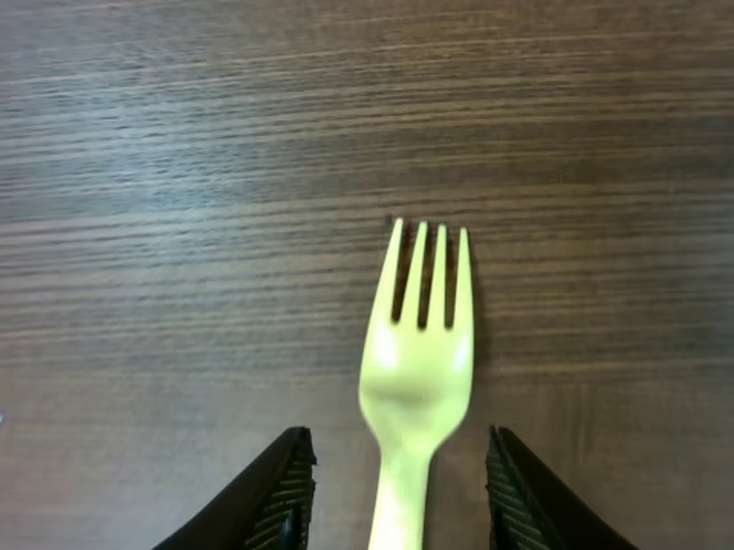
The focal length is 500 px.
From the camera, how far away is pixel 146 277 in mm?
131

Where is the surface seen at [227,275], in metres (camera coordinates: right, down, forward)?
(-0.035, 0.000, 0.128)

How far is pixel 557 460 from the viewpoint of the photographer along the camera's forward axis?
124 millimetres

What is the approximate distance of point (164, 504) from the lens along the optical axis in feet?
0.46

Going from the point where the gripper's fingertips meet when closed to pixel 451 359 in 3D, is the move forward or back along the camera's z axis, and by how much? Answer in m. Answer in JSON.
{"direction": "forward", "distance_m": 0.020}

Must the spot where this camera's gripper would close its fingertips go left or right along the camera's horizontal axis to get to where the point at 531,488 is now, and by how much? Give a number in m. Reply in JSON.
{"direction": "right", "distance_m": 0.016}

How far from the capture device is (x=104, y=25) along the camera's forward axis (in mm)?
123

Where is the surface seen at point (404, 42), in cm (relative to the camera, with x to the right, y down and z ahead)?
(0.9, -5.5, 11.6)

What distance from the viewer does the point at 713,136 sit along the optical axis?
110 mm

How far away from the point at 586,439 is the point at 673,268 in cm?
4.8

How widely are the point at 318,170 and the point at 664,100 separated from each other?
83 mm

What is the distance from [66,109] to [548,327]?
0.13m

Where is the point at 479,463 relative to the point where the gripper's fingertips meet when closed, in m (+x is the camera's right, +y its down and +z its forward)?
(0.023, 0.015, 0.032)

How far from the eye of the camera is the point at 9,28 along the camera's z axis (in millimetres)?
126

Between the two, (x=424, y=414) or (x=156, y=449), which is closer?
(x=424, y=414)

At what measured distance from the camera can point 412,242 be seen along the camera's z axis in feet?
0.39

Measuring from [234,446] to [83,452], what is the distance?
4.2 cm

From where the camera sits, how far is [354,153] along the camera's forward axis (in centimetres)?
12.0

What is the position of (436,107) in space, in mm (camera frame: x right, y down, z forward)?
(17, -40, 117)

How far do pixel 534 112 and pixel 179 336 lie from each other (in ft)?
0.34

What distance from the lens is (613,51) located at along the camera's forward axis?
0.11 metres

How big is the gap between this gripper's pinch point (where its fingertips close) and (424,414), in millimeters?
22

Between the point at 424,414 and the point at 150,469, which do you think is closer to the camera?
the point at 424,414

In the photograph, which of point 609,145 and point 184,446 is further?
point 184,446
